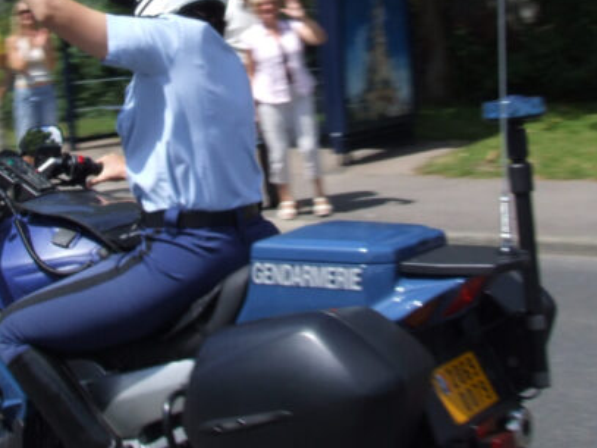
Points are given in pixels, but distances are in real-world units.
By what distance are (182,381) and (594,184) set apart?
27.1ft

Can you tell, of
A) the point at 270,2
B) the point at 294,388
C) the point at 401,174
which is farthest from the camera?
the point at 401,174

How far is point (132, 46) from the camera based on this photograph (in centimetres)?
319

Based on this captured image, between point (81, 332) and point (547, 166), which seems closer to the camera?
point (81, 332)

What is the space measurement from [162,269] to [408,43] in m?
10.8

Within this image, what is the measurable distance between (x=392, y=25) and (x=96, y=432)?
10645mm

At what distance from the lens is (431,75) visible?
662 inches

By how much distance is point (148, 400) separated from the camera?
345cm

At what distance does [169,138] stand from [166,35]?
0.88ft

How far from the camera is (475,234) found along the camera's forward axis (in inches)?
372

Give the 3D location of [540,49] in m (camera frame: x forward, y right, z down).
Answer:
(15.48, 2.76, -2.00)

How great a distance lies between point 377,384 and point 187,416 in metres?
0.56

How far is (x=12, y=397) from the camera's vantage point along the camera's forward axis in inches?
147

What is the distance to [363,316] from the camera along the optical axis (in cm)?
306

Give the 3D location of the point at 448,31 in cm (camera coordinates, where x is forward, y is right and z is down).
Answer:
(1720, 191, -246)

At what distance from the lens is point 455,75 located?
16.7 m

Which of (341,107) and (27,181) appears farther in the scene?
(341,107)

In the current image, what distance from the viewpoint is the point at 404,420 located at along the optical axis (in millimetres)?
2948

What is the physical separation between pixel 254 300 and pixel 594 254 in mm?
5979

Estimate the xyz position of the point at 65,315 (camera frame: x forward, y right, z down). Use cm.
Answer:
(343, -61, 24)

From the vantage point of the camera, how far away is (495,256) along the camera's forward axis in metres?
3.25

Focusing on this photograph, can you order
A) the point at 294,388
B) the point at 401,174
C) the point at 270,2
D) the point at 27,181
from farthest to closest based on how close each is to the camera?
the point at 401,174, the point at 270,2, the point at 27,181, the point at 294,388

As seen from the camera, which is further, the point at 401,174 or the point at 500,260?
the point at 401,174
